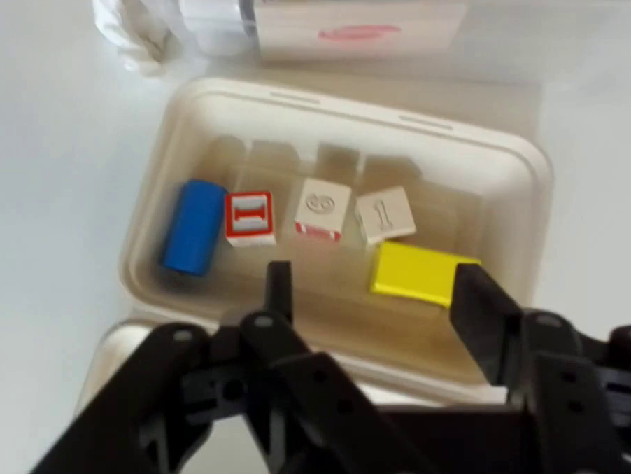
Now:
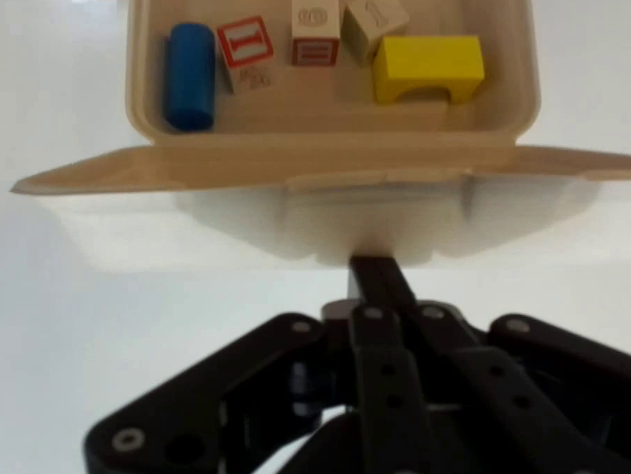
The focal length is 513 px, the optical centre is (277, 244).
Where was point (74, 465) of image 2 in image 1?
on the gripper
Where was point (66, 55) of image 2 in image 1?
[110, 117]
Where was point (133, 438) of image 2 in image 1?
on the gripper
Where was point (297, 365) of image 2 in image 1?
on the gripper
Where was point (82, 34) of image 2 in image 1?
[129, 99]
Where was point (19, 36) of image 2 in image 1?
[75, 91]
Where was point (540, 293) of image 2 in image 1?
hidden
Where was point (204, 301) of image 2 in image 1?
hidden
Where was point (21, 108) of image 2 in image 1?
[62, 161]
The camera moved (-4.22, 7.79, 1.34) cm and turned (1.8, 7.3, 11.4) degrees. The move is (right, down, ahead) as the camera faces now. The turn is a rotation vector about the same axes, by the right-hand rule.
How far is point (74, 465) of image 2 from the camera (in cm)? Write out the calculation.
In image 1: it moves with the camera, so can't triangulate
Depth by eye ≈ 7.9 cm
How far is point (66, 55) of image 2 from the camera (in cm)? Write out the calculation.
In image 1: (110, 117)
Lens distortion: small
With the camera's turn undone = (110, 117) rotated by (-1.8, -7.3, -11.4) degrees = (14, 171)
Parallax in y = 171 - 55 = 116 px
Pixels from centre = 171 - 244 = -73 px
Depth = (focal length × move down - pixels from centre × move ahead) / parallax = (513 × 7.79 - (-73) × 1.34) / 116 = (3996.27 - (-97.82)) / 116 = 4094.09 / 116 = 35.3 cm
